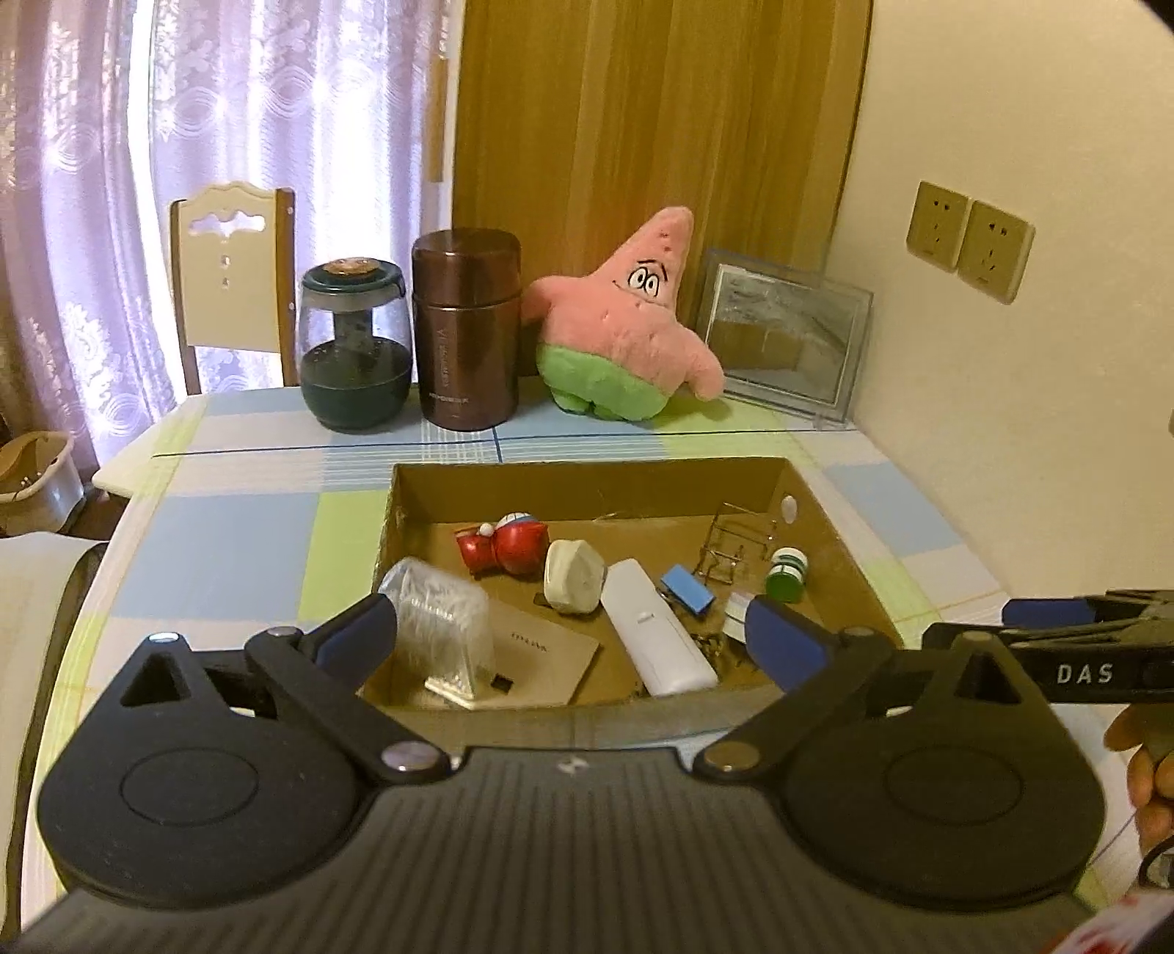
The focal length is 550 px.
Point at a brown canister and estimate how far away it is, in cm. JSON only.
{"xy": [467, 331], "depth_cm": 50.5}
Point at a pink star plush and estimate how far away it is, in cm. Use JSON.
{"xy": [623, 331], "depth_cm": 52.4}
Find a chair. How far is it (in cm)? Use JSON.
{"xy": [228, 287], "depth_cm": 99.9}
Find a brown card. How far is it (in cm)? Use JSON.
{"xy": [544, 646], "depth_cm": 35.0}
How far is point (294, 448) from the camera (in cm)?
50.3
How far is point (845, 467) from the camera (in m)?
0.569
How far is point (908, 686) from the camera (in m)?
0.077
